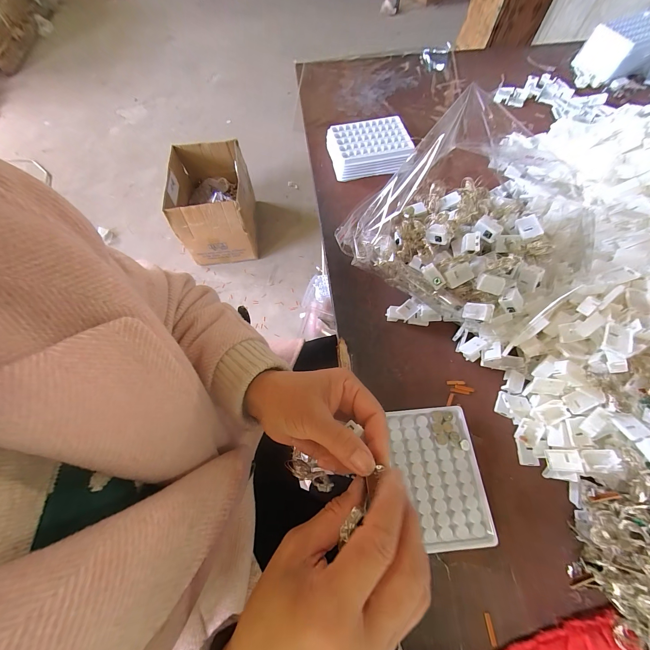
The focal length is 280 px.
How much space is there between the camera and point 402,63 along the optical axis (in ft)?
2.135

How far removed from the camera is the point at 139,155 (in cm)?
157.6

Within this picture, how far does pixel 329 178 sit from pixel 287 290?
76.2cm

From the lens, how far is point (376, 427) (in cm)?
21.1

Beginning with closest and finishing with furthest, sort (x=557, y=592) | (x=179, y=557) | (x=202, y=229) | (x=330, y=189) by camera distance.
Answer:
(x=179, y=557) < (x=557, y=592) < (x=330, y=189) < (x=202, y=229)

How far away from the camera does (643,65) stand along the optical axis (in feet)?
1.867

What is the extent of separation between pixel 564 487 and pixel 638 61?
32.99 inches

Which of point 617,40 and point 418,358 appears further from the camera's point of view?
point 617,40

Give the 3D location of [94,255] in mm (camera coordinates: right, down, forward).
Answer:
(-158, -47, 193)

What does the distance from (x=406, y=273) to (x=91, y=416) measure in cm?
32.6

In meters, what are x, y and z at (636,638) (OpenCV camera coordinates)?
(0.269, 0.270, 0.243)

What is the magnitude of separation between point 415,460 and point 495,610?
0.139m

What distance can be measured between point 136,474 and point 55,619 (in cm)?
7.6

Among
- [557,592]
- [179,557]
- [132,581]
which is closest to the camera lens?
[132,581]

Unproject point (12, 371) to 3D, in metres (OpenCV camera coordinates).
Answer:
(-0.156, 0.023, 0.141)

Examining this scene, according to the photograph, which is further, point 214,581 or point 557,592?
point 214,581

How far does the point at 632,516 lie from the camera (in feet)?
0.799

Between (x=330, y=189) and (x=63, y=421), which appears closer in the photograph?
(x=63, y=421)

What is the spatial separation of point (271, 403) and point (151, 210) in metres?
1.670

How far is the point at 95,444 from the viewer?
166 mm

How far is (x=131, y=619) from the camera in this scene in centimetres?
14.9

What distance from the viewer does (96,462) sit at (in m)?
0.171

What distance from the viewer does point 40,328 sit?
175 mm
